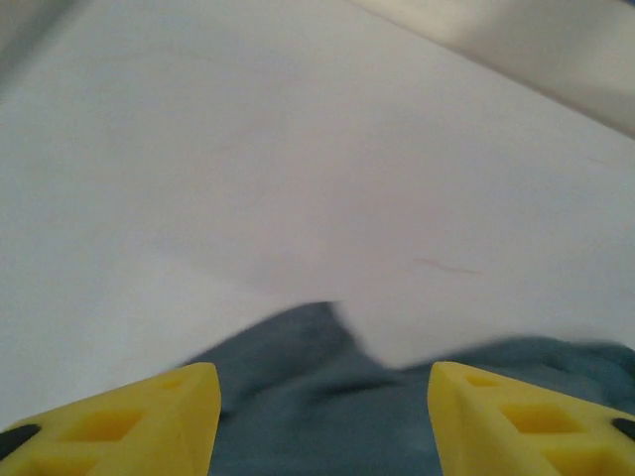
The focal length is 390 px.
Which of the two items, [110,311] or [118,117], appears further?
[118,117]

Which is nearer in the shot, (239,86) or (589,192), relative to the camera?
(239,86)

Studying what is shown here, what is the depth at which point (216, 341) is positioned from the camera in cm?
30.4

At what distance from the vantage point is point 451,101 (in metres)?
0.453

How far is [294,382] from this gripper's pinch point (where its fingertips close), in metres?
0.227

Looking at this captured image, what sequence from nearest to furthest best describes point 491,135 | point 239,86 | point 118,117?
point 118,117 → point 239,86 → point 491,135

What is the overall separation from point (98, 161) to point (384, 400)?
0.311m

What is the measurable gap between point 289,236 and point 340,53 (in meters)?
0.229

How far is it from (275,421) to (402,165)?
0.270 m

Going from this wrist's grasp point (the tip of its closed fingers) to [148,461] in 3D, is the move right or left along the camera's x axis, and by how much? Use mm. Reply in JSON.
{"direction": "left", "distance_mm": 28}

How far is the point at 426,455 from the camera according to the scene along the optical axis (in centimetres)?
30.2

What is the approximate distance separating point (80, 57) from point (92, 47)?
0.016m

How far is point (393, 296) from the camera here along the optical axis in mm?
354

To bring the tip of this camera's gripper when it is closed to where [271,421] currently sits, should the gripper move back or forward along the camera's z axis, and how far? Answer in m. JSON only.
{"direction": "forward", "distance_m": 0.195}

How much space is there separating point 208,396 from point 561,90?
0.575 m

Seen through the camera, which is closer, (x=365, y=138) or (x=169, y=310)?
(x=169, y=310)

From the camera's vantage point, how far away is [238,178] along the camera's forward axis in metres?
0.354

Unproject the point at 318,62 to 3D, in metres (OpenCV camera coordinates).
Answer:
(0.001, -0.190, 0.422)

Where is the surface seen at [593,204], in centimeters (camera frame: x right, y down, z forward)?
(32.6, -3.9, 45.6)

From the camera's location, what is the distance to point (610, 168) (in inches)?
19.08

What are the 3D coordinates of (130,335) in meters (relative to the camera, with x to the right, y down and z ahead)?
(-0.141, 0.074, 0.291)

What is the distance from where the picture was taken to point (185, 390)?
7.6 centimetres

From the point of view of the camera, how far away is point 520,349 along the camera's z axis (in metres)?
0.365

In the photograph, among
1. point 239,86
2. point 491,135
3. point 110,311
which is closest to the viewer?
point 110,311

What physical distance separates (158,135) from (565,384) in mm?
429

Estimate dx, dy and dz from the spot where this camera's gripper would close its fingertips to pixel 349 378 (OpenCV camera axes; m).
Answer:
(0.024, 0.080, 0.223)

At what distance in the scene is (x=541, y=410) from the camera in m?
0.071
